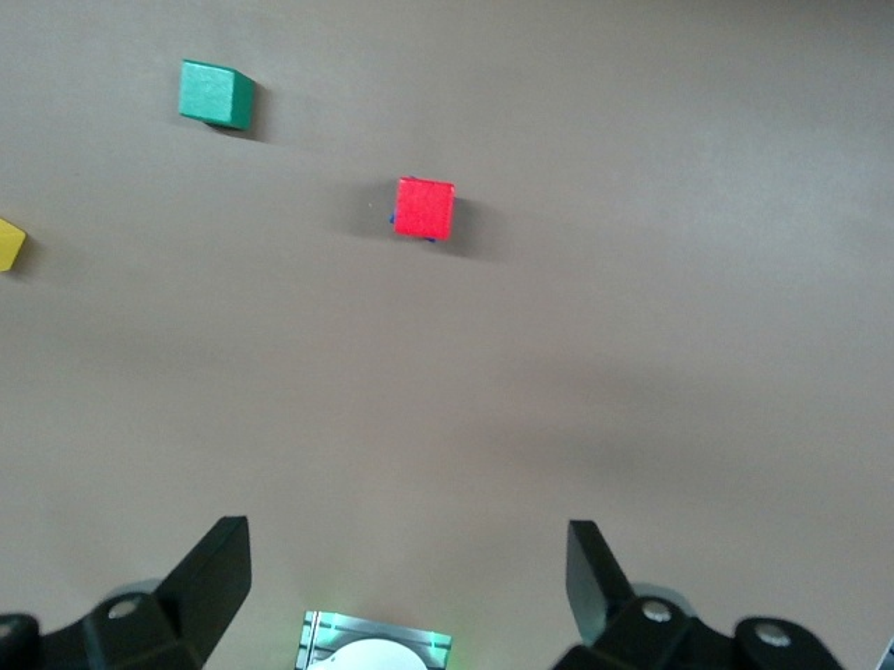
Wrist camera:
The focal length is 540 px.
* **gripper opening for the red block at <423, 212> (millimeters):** 50
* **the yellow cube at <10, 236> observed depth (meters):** 0.55
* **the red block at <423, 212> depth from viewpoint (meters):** 0.49
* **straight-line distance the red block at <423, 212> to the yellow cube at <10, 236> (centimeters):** 44
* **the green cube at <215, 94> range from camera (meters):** 0.50
